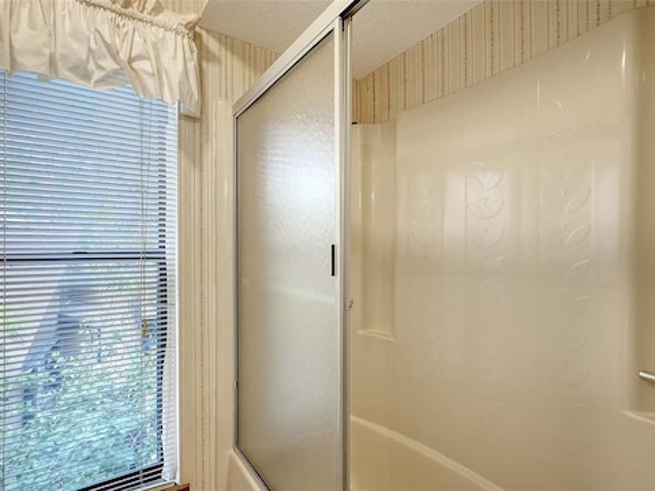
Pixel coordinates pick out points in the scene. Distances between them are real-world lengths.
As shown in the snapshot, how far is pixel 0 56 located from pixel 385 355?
6.02ft

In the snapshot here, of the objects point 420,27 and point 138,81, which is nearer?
point 138,81

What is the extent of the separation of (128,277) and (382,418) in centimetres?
135

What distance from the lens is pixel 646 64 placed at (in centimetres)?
101

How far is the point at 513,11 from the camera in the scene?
4.18ft

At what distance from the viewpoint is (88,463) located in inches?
46.9

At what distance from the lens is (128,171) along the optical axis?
127 centimetres

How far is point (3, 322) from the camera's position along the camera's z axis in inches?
41.6

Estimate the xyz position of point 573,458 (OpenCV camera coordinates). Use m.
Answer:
(0.78, 0.68, 1.14)

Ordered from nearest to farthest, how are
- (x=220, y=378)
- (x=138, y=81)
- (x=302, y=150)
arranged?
(x=302, y=150)
(x=138, y=81)
(x=220, y=378)

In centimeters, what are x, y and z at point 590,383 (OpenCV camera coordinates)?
(81, 43, 110)

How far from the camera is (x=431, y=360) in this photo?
5.18 ft

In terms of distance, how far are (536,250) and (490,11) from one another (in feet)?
3.00

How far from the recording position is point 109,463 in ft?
4.03

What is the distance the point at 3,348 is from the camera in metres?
1.06

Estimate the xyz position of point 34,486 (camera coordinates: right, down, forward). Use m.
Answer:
(-0.95, 0.78, 1.11)

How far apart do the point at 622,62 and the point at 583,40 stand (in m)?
0.14

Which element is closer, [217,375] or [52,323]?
[52,323]

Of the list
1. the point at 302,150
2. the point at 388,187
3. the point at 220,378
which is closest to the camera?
the point at 302,150

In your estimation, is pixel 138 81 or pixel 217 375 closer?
pixel 138 81

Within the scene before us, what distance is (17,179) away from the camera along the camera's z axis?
108 centimetres

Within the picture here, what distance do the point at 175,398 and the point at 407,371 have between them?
1.03 metres

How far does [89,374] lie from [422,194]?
1.50 m
